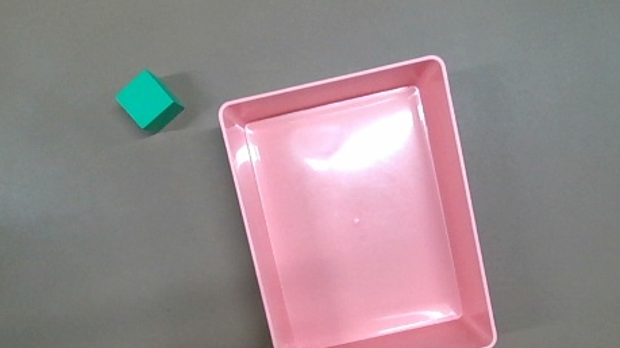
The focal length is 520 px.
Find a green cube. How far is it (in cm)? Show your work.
Position in the image: (150, 104)
Edge pixels: (131, 83), (168, 123)
Span in pixels = sqrt((168 - 131)^2 + (123 - 83)^2) = 54 px
Physical span ≈ 6.1 cm
Depth = focal length * physical span / span in pixels = 520 * 6.1 / 54 = 58.7 cm
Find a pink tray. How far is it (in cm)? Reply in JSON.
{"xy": [349, 165], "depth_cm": 64.6}
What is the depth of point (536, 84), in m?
0.633
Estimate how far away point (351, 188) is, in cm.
64.9
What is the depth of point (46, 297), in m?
0.668
